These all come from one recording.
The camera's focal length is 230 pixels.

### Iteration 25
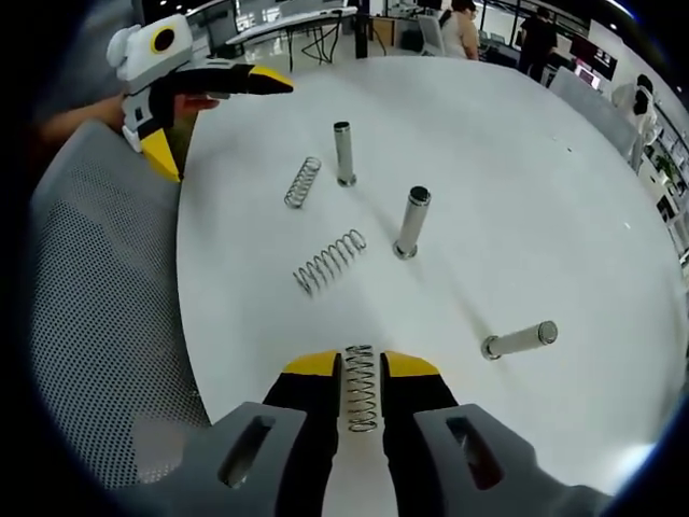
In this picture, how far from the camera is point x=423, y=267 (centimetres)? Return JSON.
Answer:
{"result_cm": 14.9}
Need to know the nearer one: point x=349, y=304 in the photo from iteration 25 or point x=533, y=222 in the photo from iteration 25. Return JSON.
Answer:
{"result": "point x=349, y=304 in the photo from iteration 25"}

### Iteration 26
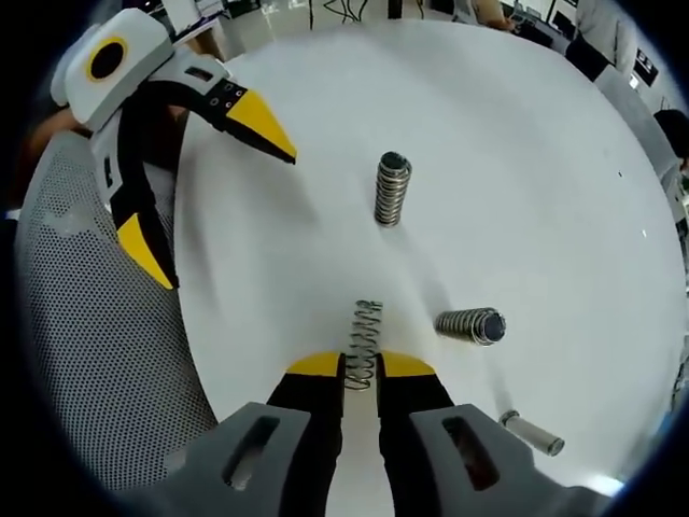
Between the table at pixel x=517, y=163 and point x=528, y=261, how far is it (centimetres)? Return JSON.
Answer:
{"result_cm": 9.2}
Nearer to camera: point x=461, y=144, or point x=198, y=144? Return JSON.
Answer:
{"result": "point x=461, y=144"}
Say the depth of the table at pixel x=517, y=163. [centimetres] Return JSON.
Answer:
{"result_cm": 15.4}
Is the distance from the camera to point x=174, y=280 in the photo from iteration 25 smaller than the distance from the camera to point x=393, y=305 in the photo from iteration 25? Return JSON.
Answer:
{"result": false}
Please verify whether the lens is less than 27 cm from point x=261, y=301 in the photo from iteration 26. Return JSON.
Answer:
{"result": true}
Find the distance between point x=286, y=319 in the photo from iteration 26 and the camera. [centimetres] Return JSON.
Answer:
{"result_cm": 13.0}
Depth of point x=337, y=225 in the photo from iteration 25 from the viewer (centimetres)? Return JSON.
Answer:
{"result_cm": 16.9}
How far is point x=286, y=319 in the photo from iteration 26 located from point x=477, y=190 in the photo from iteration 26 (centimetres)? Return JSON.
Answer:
{"result_cm": 15.9}
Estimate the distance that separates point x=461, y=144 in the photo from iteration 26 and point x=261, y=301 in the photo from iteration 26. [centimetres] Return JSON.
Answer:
{"result_cm": 19.4}
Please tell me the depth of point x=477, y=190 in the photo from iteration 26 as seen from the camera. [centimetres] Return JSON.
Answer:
{"result_cm": 14.7}
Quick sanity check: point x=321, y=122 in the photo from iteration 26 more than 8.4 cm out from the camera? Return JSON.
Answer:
{"result": true}
